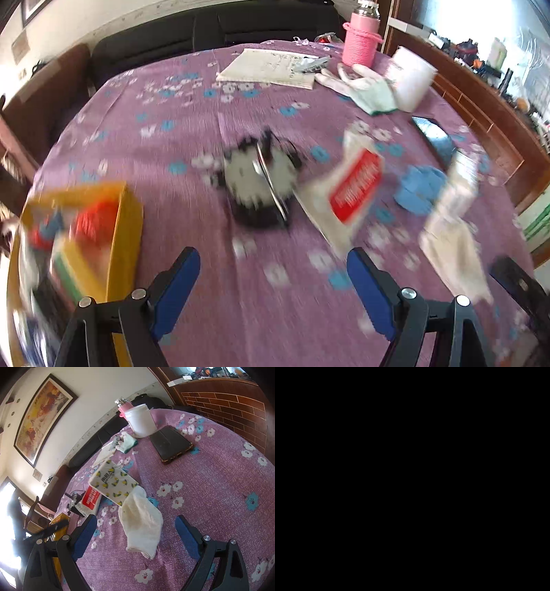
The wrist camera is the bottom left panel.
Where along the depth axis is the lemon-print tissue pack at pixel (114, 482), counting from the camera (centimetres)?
Maybe 17 centimetres.

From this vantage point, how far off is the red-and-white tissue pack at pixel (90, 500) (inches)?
The red-and-white tissue pack at pixel (90, 500) sits about 10 inches away.

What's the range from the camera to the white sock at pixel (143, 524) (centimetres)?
Maybe 14 centimetres.

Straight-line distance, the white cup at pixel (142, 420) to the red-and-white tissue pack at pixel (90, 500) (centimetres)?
Roughly 28 centimetres in a straight line.

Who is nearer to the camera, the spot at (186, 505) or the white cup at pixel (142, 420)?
The spot at (186, 505) is closest.

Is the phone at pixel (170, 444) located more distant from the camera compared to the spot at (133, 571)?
Yes

